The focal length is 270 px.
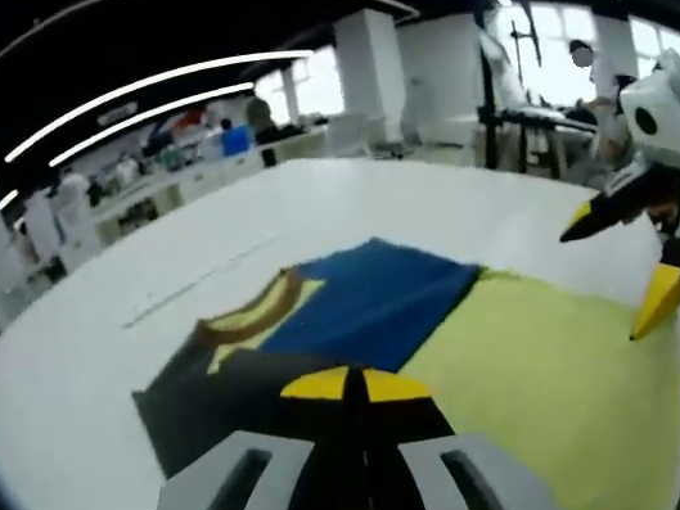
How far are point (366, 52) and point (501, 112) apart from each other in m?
4.010

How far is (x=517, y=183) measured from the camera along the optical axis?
44.8 cm

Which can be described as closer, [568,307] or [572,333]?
[572,333]

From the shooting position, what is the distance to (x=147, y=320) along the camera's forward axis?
289 mm

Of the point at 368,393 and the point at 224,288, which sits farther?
the point at 224,288

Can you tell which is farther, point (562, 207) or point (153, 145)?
point (153, 145)

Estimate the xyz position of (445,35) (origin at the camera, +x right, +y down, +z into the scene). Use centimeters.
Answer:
(171.7, -370.4, 321.6)

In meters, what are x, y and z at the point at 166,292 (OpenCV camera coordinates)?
(-0.254, 0.054, 0.338)

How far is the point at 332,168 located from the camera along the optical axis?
783 mm

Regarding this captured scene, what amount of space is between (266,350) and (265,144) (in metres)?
2.560

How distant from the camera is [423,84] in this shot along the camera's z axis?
3.950 metres

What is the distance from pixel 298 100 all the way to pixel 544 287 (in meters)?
6.339

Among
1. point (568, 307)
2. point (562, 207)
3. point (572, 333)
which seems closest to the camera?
point (572, 333)

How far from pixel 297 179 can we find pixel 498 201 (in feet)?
1.772

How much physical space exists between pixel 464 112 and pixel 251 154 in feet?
11.584

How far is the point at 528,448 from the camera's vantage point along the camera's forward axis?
98 mm

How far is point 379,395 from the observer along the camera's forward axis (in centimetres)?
8.7

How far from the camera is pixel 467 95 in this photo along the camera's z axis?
3.548 metres

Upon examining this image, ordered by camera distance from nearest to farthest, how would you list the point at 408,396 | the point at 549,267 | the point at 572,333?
the point at 408,396 < the point at 572,333 < the point at 549,267

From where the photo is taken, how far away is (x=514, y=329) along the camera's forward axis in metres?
0.178

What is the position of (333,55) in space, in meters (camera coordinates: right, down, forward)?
(-0.174, -3.911, 4.332)

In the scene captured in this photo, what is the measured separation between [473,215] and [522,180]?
0.743 feet

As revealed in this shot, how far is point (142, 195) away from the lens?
70.31 inches
